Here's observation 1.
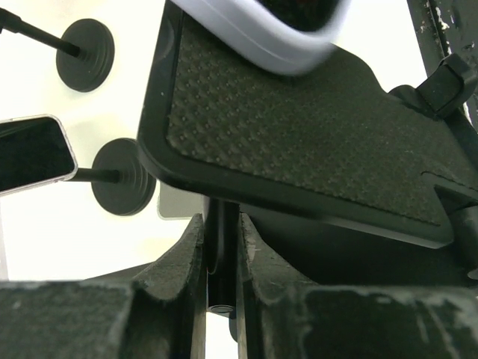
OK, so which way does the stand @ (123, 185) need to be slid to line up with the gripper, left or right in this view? Right
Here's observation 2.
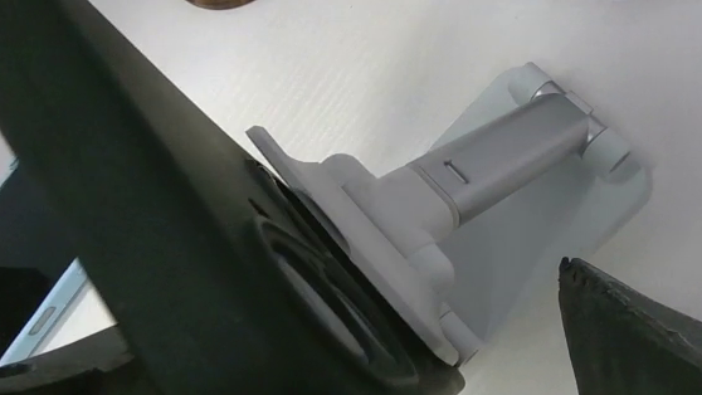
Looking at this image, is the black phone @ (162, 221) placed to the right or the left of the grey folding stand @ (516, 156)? Left
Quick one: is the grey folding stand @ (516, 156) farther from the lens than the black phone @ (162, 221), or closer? Farther
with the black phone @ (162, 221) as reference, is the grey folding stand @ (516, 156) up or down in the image Up
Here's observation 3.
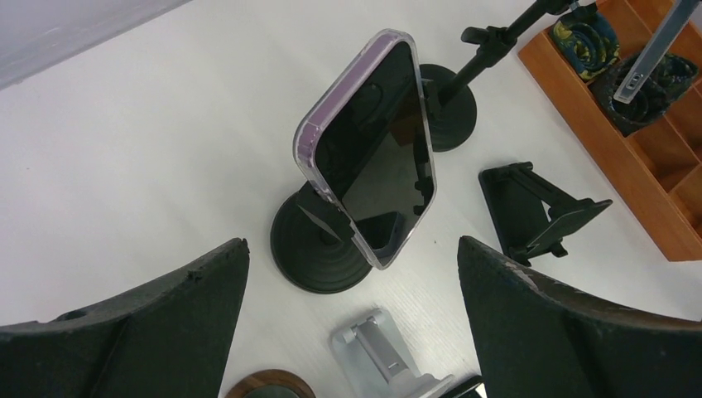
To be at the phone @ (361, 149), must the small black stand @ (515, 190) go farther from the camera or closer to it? Closer
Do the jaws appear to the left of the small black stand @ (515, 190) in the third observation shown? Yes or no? Yes
